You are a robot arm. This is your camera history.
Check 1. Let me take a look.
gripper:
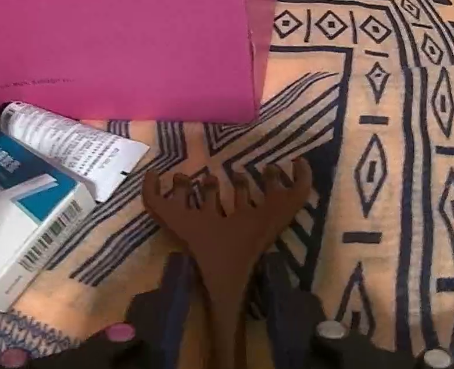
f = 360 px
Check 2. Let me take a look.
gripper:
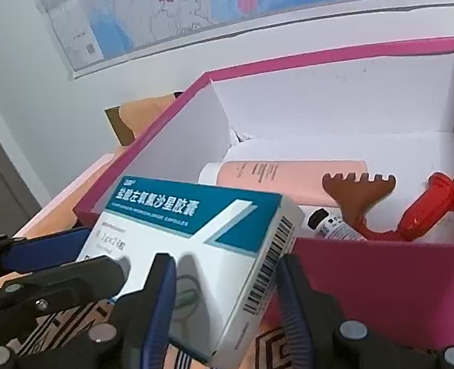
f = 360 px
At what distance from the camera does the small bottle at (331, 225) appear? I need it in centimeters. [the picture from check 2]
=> 24.4 centimeters
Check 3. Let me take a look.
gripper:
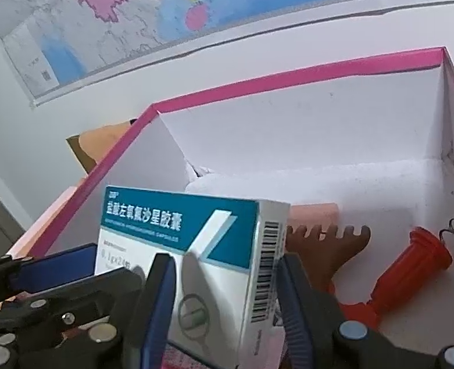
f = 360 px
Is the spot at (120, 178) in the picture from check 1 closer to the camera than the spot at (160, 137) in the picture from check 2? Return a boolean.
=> True
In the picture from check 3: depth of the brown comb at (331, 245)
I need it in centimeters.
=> 24.0 centimeters
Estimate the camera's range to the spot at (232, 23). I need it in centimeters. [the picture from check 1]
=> 12.9 centimeters
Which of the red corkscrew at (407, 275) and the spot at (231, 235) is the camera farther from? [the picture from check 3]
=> The red corkscrew at (407, 275)
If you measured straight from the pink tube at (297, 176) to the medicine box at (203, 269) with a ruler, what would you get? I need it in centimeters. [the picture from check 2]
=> 22.0 centimeters
